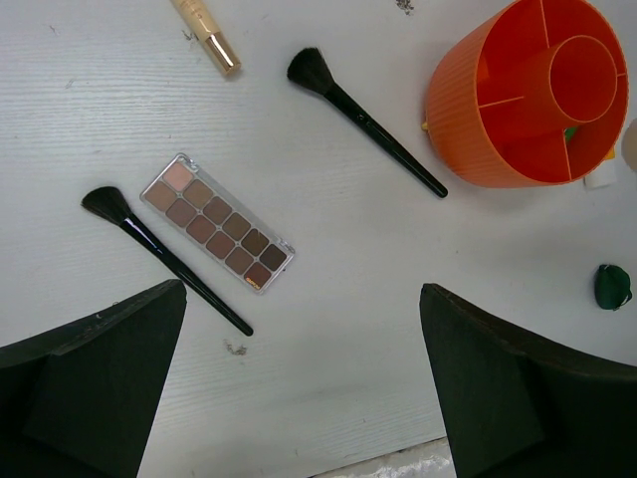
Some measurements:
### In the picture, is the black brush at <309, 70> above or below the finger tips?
above

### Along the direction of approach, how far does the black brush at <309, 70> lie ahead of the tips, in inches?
9.6

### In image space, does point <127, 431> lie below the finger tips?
yes

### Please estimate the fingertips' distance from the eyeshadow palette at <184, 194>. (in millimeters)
209

